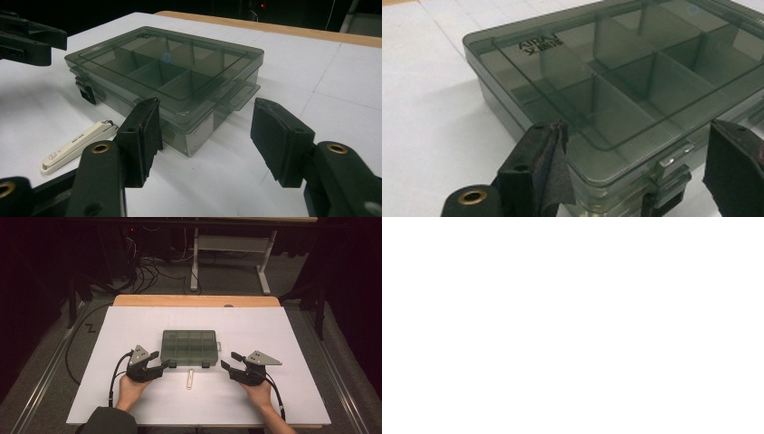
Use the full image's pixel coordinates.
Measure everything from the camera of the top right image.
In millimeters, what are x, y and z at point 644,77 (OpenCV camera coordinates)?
(47, -20, 200)

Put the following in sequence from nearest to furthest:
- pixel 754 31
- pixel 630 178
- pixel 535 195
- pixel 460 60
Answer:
pixel 535 195, pixel 630 178, pixel 754 31, pixel 460 60

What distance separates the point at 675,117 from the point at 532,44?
9.7 cm

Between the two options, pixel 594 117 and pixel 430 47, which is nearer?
pixel 594 117

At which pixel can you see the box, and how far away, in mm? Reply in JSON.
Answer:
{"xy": [638, 80], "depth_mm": 199}

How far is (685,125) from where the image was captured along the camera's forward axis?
135 millimetres

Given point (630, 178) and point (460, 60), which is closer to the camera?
point (630, 178)

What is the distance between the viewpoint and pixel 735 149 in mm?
78

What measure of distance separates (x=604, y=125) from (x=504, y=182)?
10.8 cm

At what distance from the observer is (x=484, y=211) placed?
6.4 centimetres

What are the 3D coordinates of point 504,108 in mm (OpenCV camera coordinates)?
(-35, 0, 165)

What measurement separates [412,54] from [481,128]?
0.106 m

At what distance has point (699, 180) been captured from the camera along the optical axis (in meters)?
0.170

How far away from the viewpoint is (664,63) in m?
0.190

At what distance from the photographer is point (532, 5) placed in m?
0.335

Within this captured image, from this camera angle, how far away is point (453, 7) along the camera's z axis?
32.4cm

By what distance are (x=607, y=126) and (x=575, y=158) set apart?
54 millimetres

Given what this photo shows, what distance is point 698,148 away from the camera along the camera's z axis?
143mm
